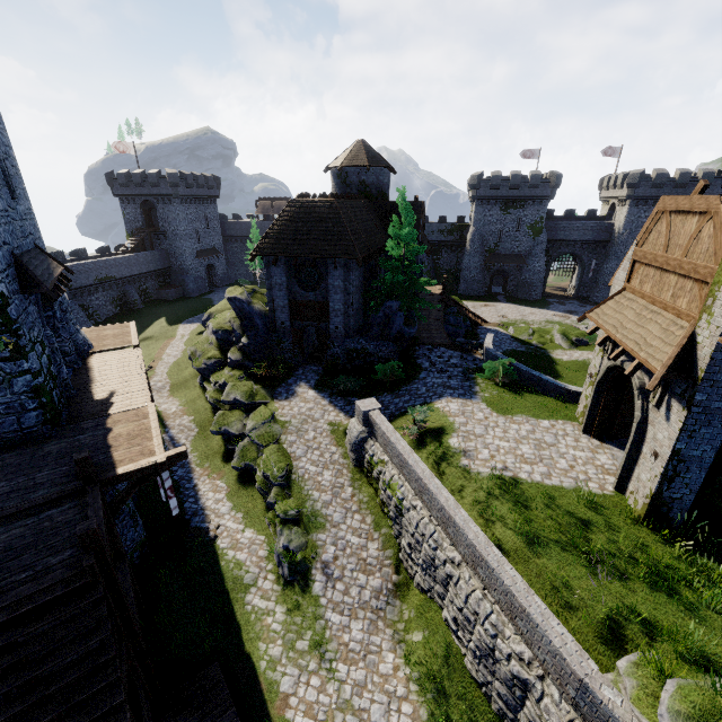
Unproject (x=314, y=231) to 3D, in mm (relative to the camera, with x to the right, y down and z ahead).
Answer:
(-2879, -7945, 22203)

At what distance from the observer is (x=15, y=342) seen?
11234 mm

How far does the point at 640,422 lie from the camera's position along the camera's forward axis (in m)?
11.2

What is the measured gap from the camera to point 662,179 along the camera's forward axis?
150 ft

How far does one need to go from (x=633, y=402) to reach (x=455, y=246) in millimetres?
48441

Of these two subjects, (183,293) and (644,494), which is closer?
(644,494)

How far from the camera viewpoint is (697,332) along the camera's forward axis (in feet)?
30.3

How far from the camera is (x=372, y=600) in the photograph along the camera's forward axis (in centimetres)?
1302

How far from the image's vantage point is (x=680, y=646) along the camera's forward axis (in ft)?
25.7

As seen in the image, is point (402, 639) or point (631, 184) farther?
point (631, 184)

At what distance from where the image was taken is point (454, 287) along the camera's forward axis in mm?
60594

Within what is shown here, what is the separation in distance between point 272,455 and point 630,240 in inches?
2215

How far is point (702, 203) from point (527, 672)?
12.7m

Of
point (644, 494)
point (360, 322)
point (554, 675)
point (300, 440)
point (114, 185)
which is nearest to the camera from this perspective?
point (554, 675)

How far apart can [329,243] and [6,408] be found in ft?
54.0

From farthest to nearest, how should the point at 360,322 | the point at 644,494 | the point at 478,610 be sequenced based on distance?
the point at 360,322 → the point at 644,494 → the point at 478,610

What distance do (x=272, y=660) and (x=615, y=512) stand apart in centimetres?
1179

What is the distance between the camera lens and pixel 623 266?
13.4m

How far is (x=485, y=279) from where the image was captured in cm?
5619

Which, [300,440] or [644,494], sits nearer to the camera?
[644,494]

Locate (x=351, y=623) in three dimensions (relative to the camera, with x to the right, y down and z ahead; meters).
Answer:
(-0.33, 8.99, 12.37)

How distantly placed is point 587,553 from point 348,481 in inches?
384

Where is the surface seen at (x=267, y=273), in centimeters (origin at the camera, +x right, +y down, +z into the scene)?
(-607, -570, 2355)
